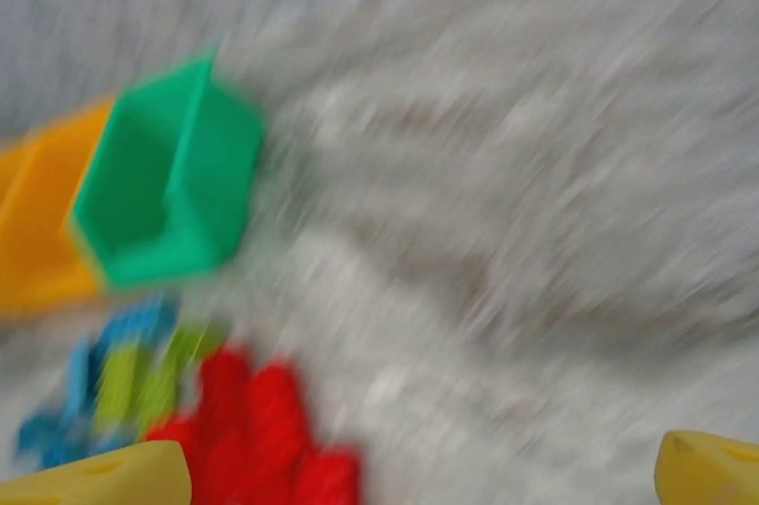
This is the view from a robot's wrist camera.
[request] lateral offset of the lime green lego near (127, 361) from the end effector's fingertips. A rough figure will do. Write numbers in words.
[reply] left by two hundred twenty-eight millimetres
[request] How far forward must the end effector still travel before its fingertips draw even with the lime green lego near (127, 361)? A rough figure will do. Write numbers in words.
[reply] two hundred fifty-nine millimetres
